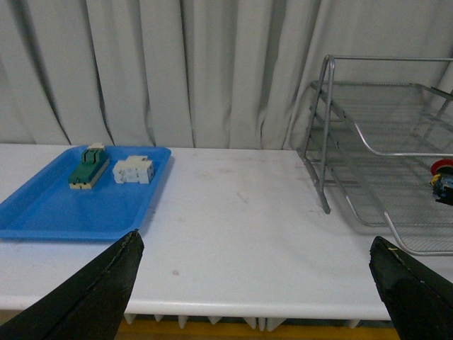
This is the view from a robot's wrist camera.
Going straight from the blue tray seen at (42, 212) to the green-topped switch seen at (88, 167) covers 13 cm.
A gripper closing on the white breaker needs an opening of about 9 cm.
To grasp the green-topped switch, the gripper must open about 5 cm.
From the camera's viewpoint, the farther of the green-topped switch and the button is the green-topped switch.
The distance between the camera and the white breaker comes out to 60 cm.
